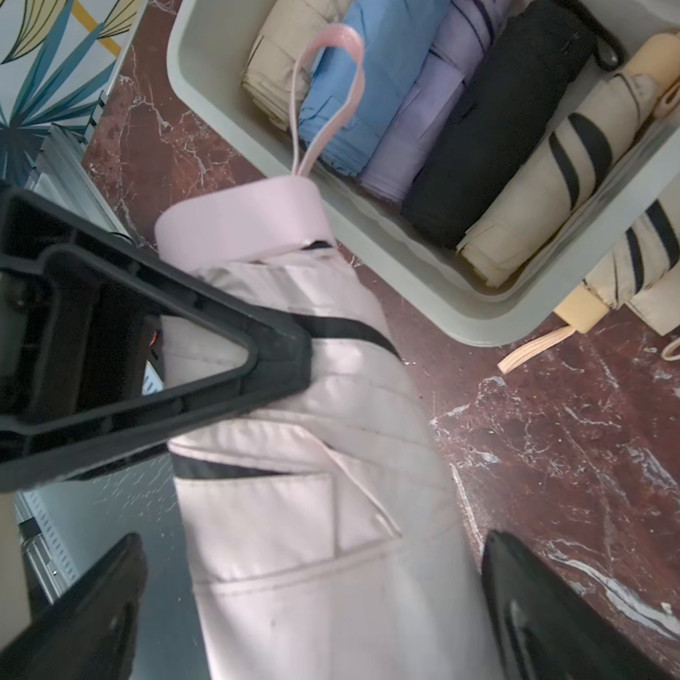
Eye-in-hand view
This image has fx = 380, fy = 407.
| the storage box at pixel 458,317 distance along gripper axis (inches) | 4.6 |
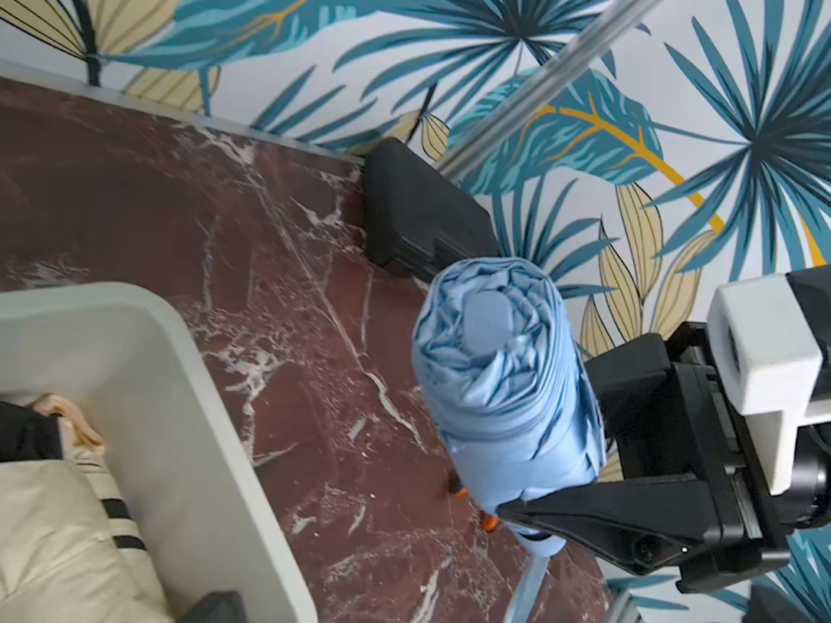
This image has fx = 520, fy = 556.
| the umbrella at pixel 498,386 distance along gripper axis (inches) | 2.2 |
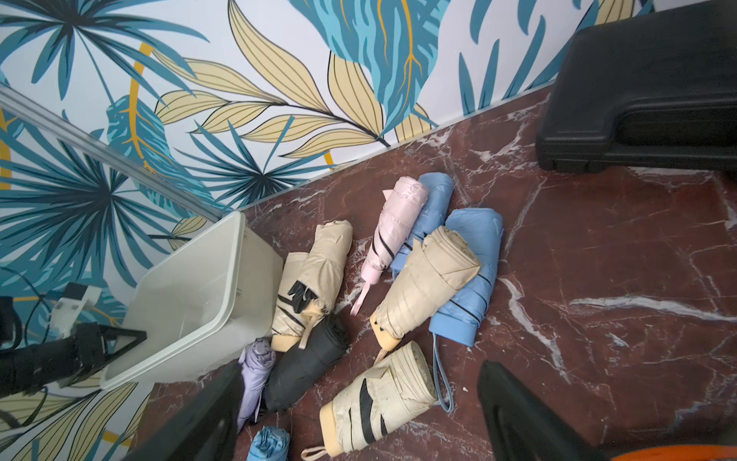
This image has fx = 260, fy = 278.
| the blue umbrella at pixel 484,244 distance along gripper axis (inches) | 8.5 |
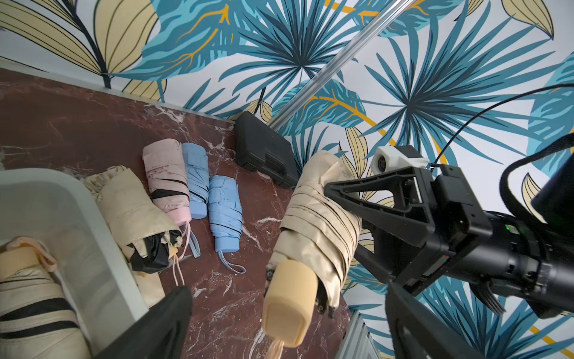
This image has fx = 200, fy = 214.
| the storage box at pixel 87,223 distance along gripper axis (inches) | 3.0 |
